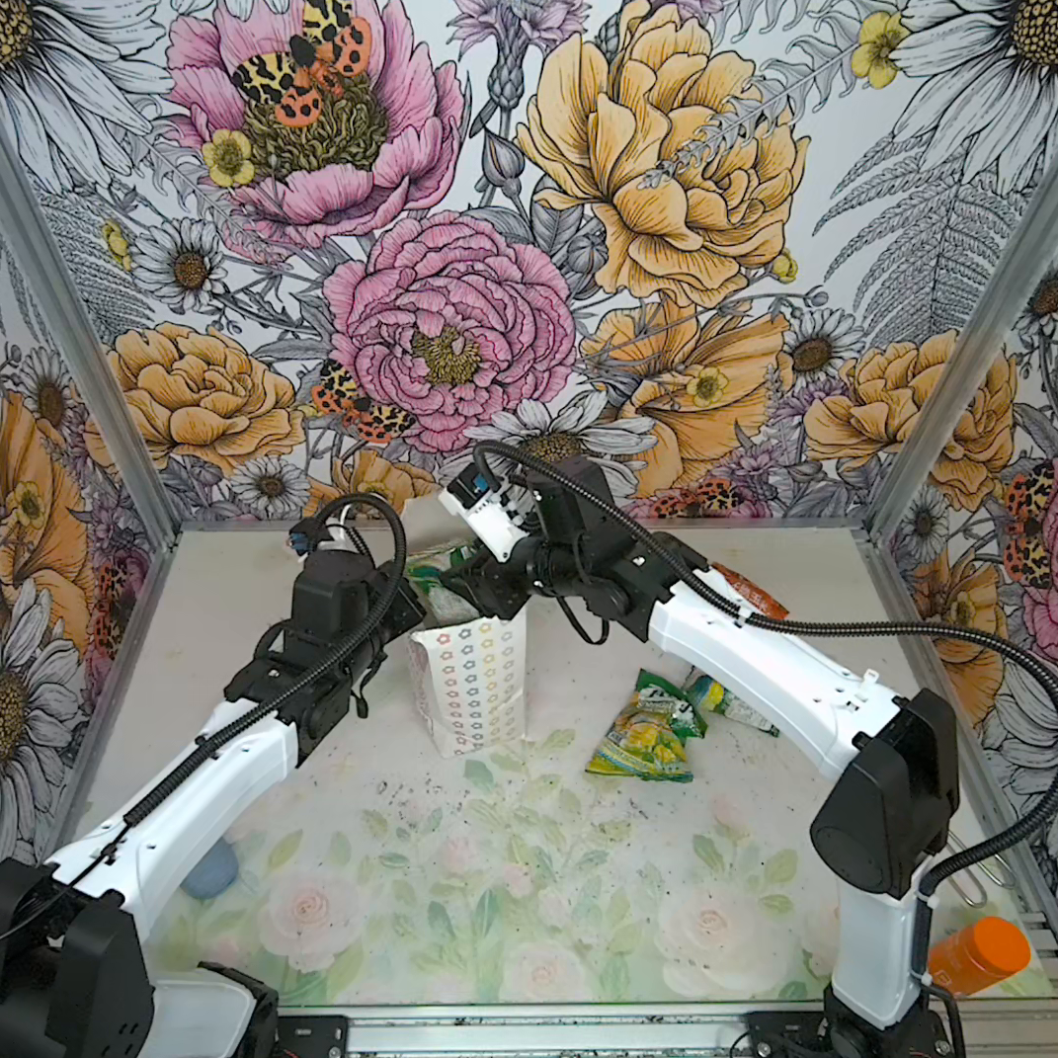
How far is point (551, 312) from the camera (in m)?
0.99
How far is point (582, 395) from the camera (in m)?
1.09
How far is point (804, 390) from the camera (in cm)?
109.1
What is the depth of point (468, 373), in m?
1.06
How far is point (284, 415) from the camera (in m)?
1.11
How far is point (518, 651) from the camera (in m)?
0.83
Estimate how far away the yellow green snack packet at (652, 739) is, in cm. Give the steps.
Edge pixels: (615, 717), (688, 761)
Actual span ~ 10.7 cm
Span in pixels = sqrt((688 - 615)**2 + (761 - 717)**2) = 85 px
Focal length ~ 750 px
Distance = focal length * actual span / span in pixels = 750 * 10.7 / 85 = 94.4 cm
